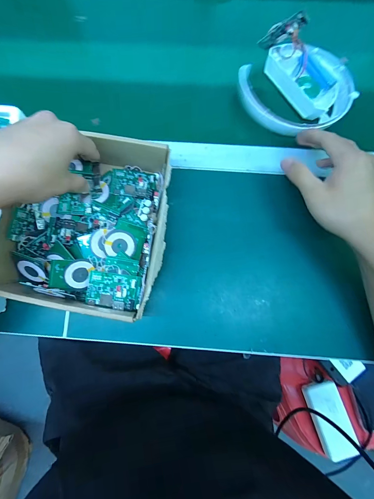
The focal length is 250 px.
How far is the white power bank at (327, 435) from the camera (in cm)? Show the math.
Opposite edges: (315, 382), (343, 460)
Actual size ≈ 18.0 cm
Size in the image = √((343 − 315)² + (460 − 382)²) = 83 px
Depth = focal length × actual size ÷ size in the image = 250 × 18.0 ÷ 83 = 54.2 cm
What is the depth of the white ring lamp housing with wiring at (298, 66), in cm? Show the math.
Opposite edges: (260, 39), (331, 125)
Actual size ≈ 16.4 cm
Size in the image = √((331 − 260)² + (125 − 39)²) = 112 px
Depth = focal length × actual size ÷ size in the image = 250 × 16.4 ÷ 112 = 36.6 cm
